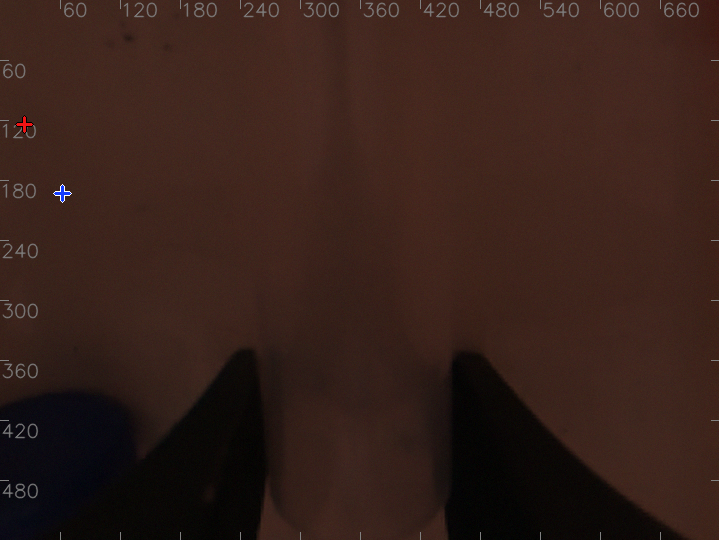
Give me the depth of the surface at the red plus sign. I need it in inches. 4.6 inches
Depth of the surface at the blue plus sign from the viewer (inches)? 4.8 inches
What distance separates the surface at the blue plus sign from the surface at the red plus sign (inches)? 0.5 inches
